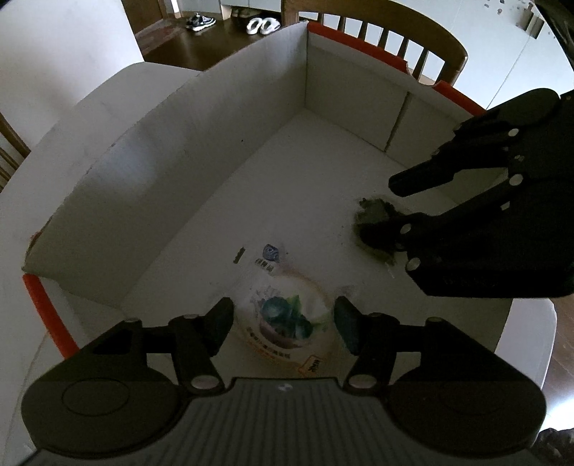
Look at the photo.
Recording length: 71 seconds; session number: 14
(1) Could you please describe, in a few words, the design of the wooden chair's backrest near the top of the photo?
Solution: Vertical slats under a curved rail
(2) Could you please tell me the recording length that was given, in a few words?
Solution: 71 seconds
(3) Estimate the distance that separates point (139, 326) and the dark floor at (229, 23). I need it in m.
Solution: The distance is about 2.615 m.
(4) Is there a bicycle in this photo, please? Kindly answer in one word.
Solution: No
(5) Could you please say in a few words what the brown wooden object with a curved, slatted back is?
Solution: A wooden chair
